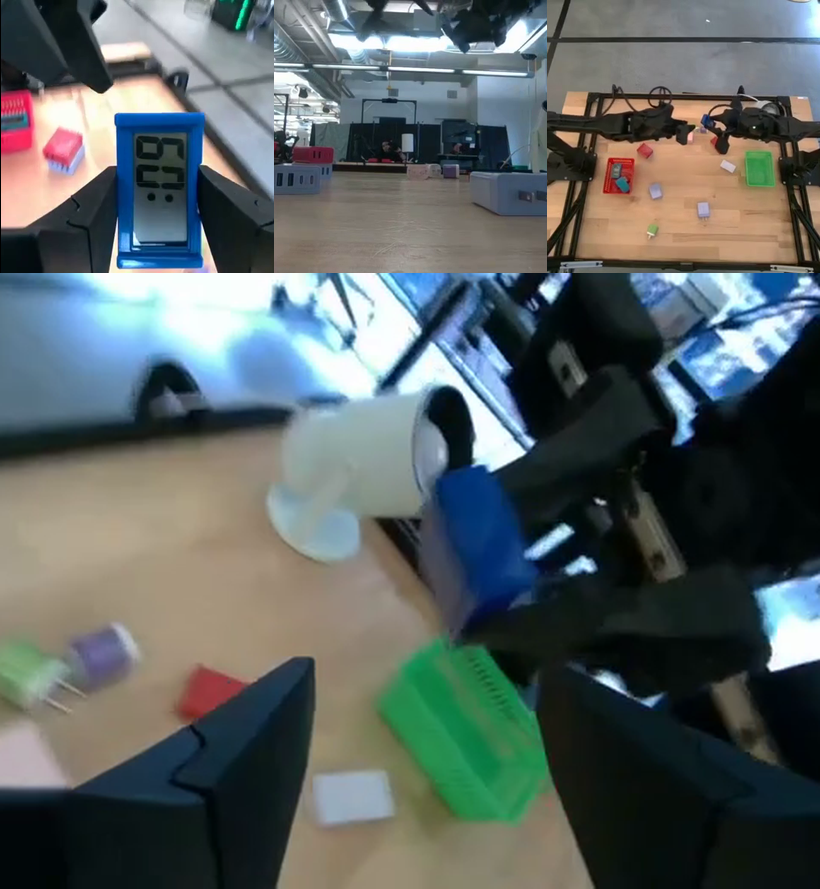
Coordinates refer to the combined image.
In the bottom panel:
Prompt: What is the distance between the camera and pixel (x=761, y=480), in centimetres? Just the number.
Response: 17.7

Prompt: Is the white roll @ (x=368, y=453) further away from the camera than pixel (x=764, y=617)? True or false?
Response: true

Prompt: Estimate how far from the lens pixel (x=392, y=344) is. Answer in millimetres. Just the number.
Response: 3043

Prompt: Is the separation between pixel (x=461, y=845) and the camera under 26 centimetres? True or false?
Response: false

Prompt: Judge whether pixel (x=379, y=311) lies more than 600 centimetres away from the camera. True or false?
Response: false

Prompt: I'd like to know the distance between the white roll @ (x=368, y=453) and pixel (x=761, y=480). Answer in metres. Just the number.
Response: 0.308

